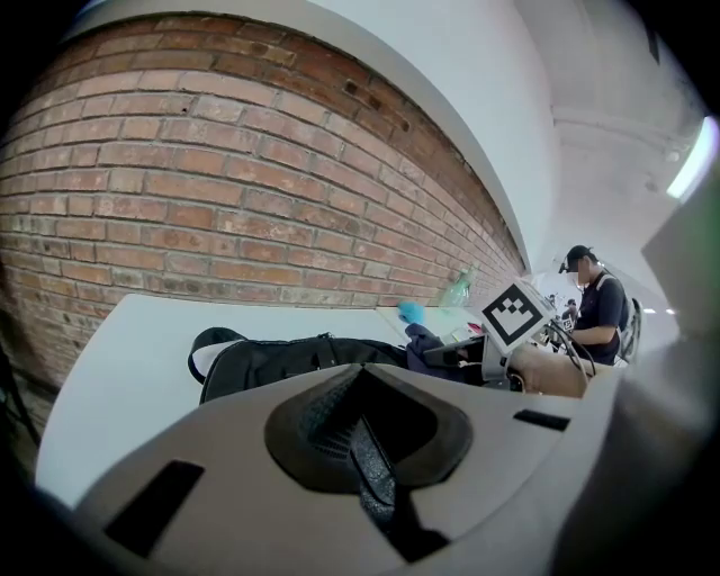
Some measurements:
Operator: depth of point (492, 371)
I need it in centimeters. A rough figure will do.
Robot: around 15 cm
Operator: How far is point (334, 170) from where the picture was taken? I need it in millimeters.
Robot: around 378 mm
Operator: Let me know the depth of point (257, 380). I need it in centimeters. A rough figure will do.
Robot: around 15 cm
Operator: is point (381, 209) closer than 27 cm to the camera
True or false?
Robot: false
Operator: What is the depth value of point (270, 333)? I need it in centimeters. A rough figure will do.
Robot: around 37 cm
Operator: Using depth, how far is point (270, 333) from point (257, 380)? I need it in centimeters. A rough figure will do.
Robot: around 24 cm
